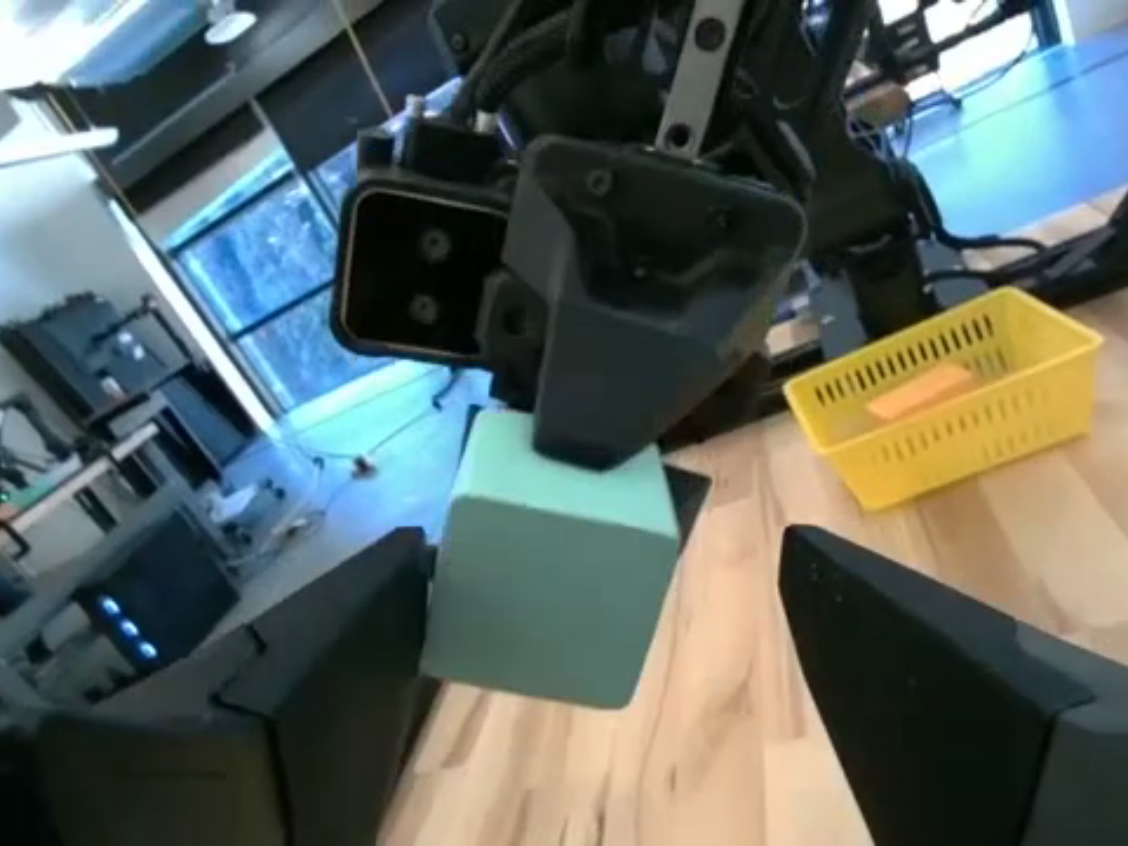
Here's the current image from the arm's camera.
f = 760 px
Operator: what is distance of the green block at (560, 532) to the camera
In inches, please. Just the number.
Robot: 4
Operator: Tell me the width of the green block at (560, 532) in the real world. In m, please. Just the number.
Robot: 0.03
